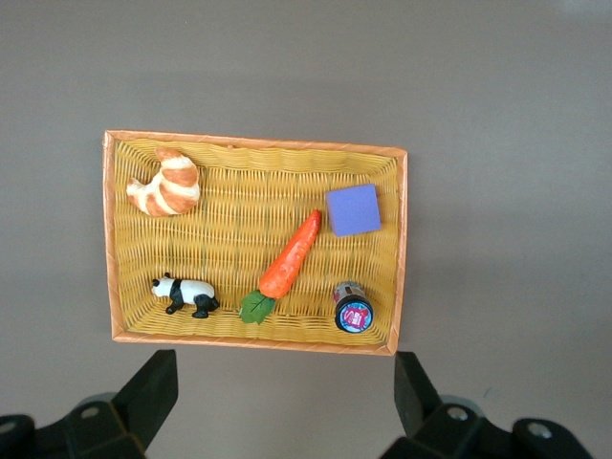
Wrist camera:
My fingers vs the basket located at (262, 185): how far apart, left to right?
0.058m to the left
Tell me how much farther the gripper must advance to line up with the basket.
0.388m
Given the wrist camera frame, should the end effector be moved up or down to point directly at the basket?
Up
